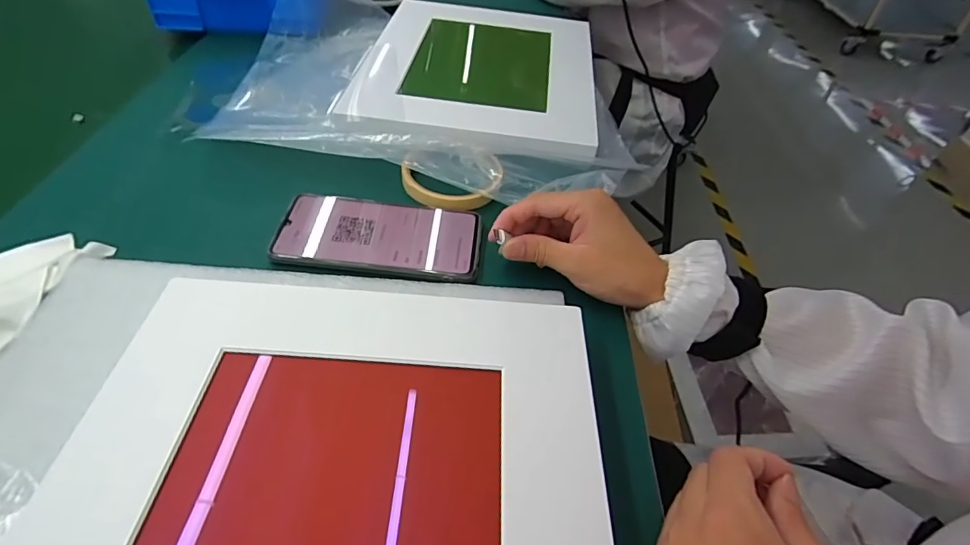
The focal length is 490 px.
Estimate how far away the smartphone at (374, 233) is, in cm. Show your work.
Edge pixels: (279, 226), (478, 249)
Physical size parallel to the image plane ~ 14.9 cm
Apparent size = sqrt((478 - 279)**2 + (249 - 226)**2) = 200 px
Distance = focal length * physical size / apparent size = 490 * 14.9 / 200 = 36.5 cm
